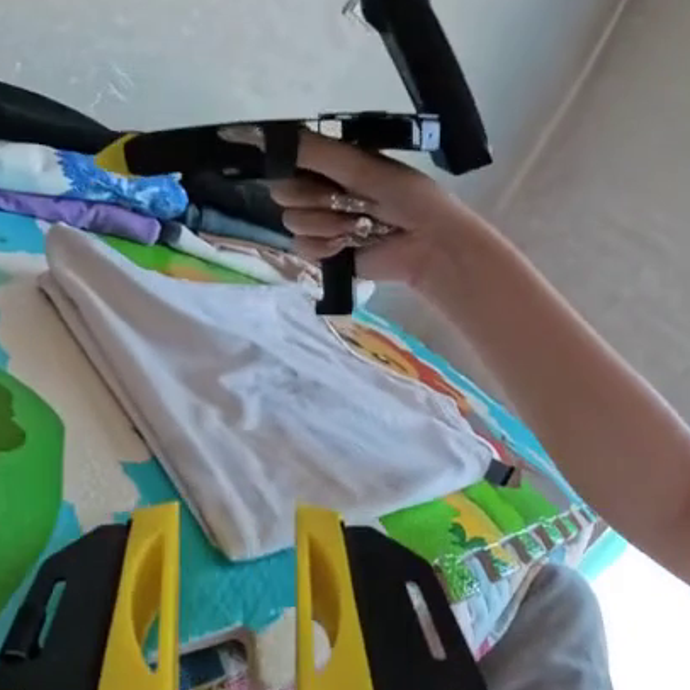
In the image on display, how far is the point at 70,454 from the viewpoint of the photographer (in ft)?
0.607

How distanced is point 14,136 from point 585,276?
172.9 centimetres

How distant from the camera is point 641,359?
1533 mm

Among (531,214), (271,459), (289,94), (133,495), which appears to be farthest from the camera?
(531,214)

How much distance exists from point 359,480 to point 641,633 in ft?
6.055

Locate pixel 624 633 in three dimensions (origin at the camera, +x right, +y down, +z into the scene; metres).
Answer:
(1.130, 0.971, 1.453)

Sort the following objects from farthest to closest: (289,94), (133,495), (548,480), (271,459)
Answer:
(289,94) → (548,480) → (271,459) → (133,495)

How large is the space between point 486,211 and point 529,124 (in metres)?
0.395

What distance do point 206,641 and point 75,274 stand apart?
28.0 centimetres

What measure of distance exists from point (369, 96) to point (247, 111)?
37.8cm

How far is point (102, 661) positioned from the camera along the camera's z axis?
0.195ft

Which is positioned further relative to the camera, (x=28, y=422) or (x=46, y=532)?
(x=28, y=422)

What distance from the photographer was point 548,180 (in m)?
1.827

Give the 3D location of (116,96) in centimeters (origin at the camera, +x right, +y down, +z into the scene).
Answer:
(-42.7, -54.4, 88.1)

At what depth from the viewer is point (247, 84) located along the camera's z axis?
41.85 inches

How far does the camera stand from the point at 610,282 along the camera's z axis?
163.7 centimetres

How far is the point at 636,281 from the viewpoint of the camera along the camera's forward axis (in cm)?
158.3

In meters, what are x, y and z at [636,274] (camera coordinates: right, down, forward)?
(1.020, -0.307, 1.584)

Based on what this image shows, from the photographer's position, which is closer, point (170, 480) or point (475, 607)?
point (170, 480)

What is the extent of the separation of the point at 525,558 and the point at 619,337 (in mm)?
1480

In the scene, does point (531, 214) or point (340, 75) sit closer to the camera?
point (340, 75)

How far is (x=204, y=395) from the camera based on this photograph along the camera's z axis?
0.908 ft

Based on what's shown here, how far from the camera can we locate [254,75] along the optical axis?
1.061m
